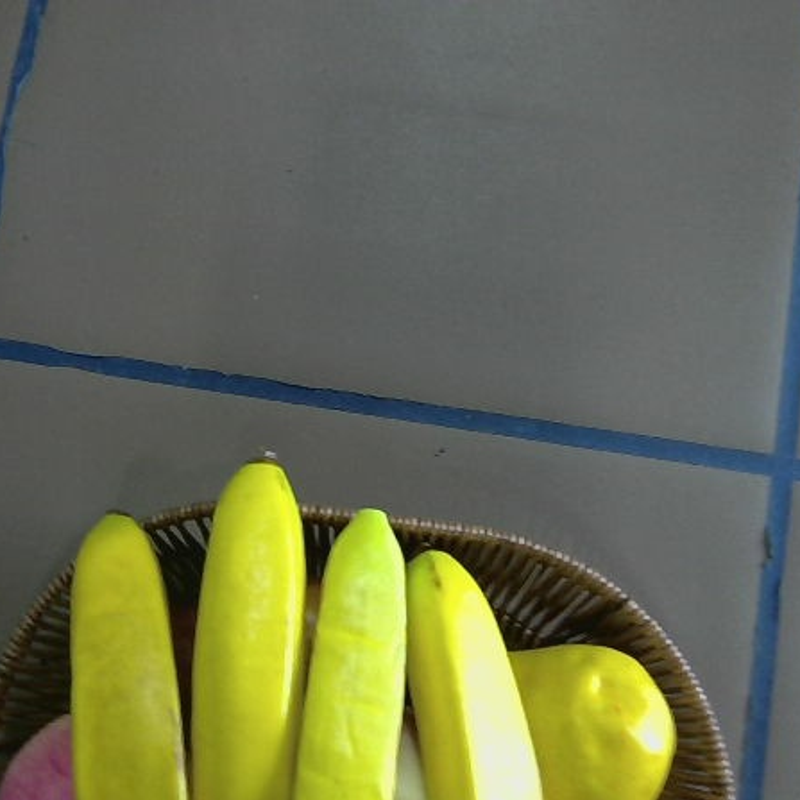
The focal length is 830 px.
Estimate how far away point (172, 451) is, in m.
0.403
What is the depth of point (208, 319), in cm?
40.9
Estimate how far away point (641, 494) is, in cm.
38.9
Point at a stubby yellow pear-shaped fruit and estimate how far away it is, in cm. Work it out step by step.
Position in the image: (604, 729)
Edge pixels: (537, 756), (674, 726)
Span in the image = sqrt((674 - 537)**2 + (756 - 726)**2) = 140 px
Physical span ~ 5.4 cm
Distance from the camera = focal length * physical span / span in the image = 830 * 5.4 / 140 = 32.0 cm
